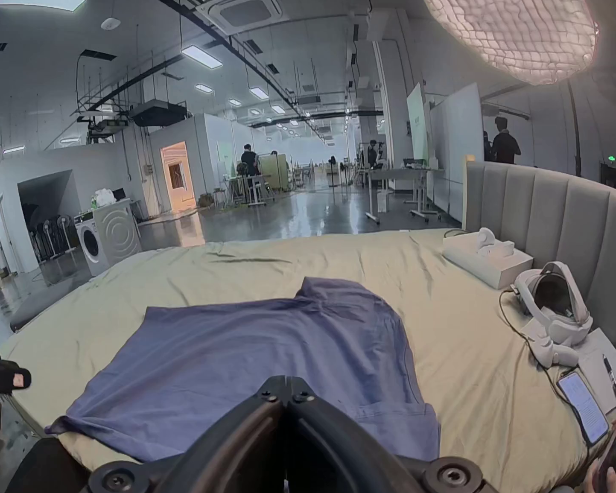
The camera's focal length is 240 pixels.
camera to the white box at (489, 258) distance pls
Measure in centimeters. Close to 63.2 centimeters.
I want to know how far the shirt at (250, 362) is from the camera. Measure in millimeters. 416 millimeters or so.
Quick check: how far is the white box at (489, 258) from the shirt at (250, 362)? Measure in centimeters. About 73.9 centimeters apart.
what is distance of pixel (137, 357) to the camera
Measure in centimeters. Its depth is about 41.5 centimeters.
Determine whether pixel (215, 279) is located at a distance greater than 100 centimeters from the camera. Nope.
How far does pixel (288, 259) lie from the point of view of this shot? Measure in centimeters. Maybe 92.4 centimeters.
